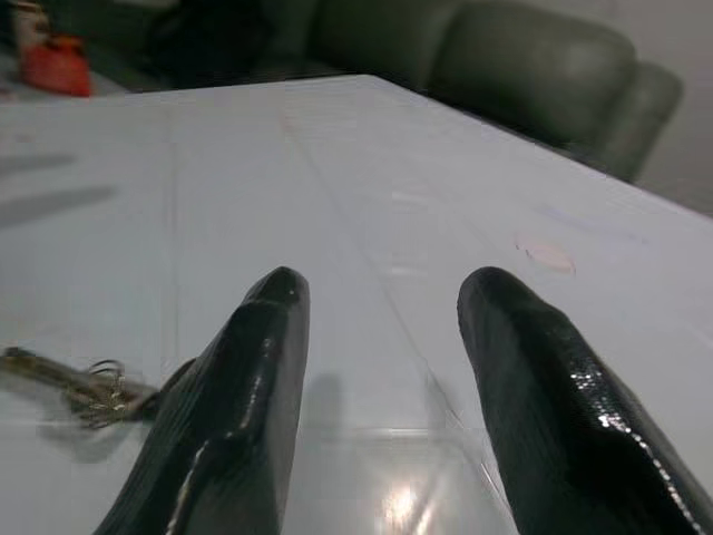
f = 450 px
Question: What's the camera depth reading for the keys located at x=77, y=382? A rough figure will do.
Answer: 159 mm.

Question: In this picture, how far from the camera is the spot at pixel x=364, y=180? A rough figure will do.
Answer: 397 mm.

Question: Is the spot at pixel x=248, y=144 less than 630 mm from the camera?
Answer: Yes.

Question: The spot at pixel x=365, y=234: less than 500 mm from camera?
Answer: Yes.

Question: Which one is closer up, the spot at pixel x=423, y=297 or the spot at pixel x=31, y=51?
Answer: The spot at pixel x=423, y=297.

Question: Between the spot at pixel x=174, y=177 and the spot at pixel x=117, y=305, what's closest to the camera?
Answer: The spot at pixel x=117, y=305.

